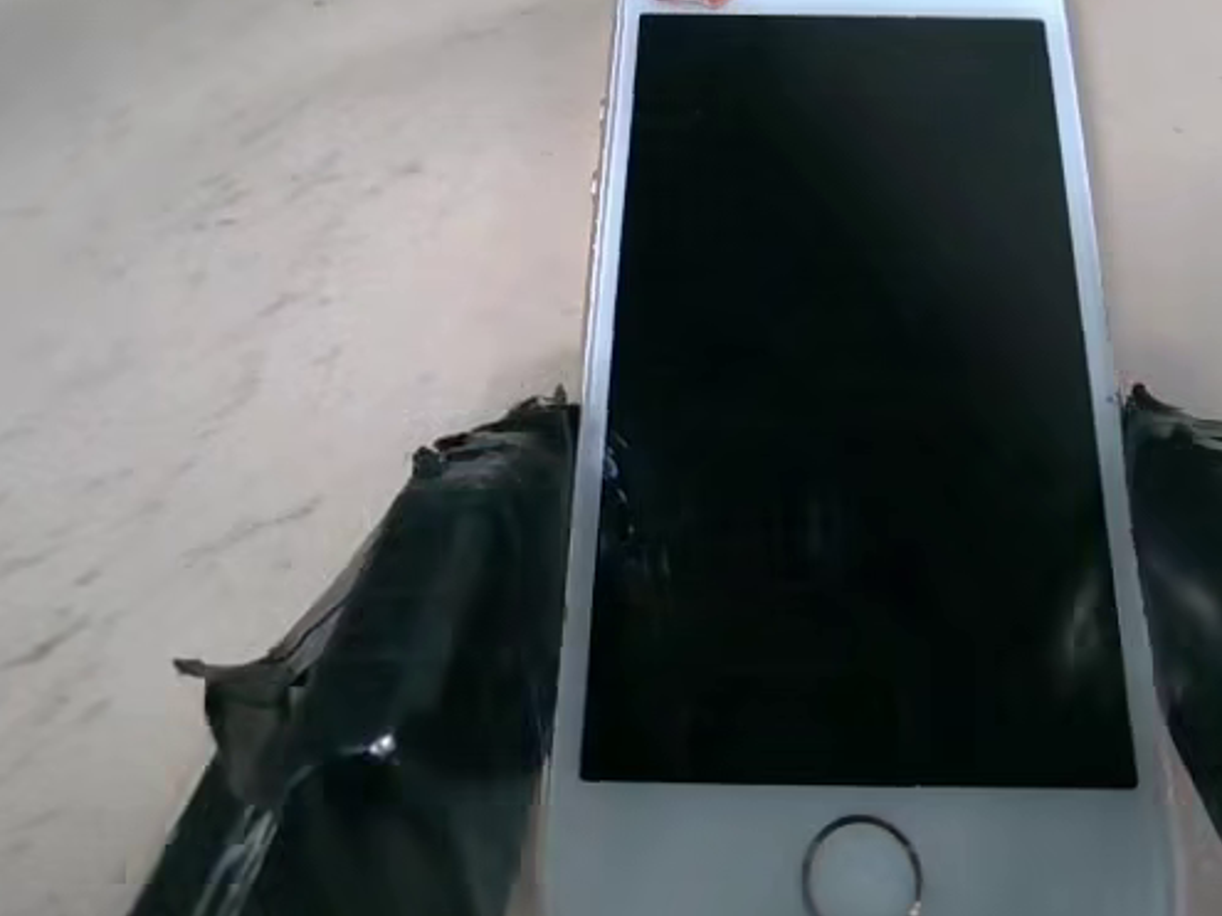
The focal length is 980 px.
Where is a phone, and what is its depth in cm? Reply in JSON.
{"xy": [852, 396], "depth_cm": 10.0}
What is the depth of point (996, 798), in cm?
8.4
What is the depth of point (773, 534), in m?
0.094
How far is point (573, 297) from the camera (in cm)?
11.2
